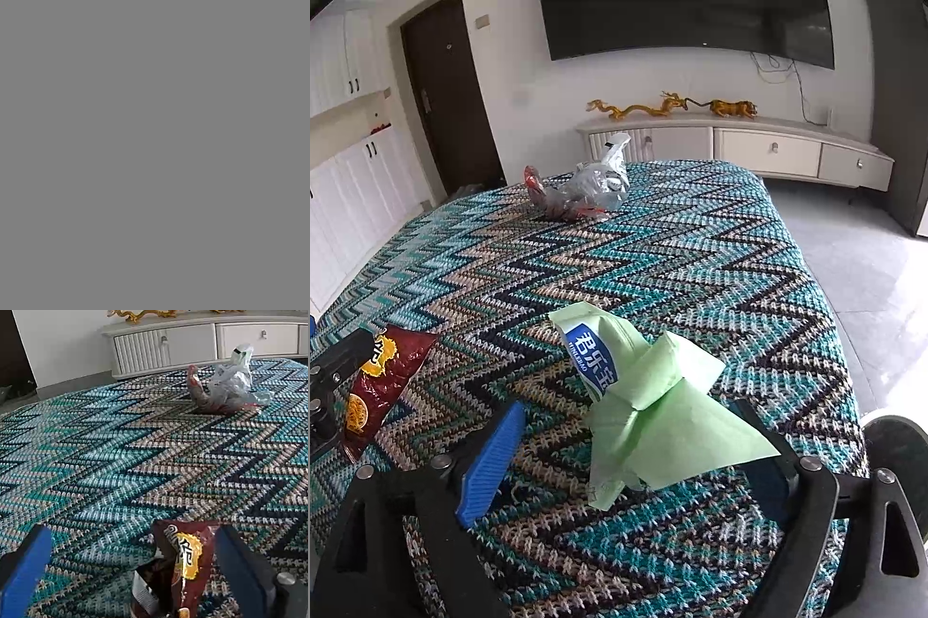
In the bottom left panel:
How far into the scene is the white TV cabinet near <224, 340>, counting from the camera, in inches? Maybe 52.4 inches.
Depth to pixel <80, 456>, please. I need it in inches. Close to 10.9 inches.
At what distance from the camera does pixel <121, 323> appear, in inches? That's 53.7 inches.
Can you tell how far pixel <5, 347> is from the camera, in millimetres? Somewhere near 1863 millimetres.
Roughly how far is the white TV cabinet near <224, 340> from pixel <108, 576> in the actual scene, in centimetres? Around 148.2 centimetres.
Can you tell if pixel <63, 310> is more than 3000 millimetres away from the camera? No
